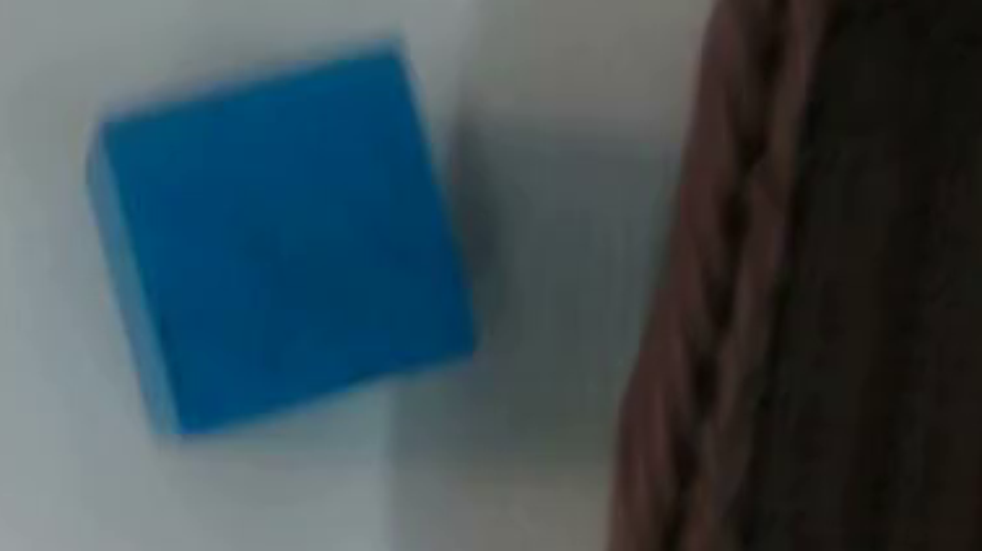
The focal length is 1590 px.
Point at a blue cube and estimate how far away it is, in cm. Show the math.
Pixel: (279, 237)
Edges: (236, 81), (322, 397)
Span in the image = sqrt((322 - 236)**2 + (397 - 81)**2) = 327 px
Actual span ~ 5.0 cm
Depth = focal length * actual span / span in the image = 1590 * 5.0 / 327 = 24.3 cm
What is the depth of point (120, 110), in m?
0.290
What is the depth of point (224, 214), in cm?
24.3
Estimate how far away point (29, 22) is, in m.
0.289
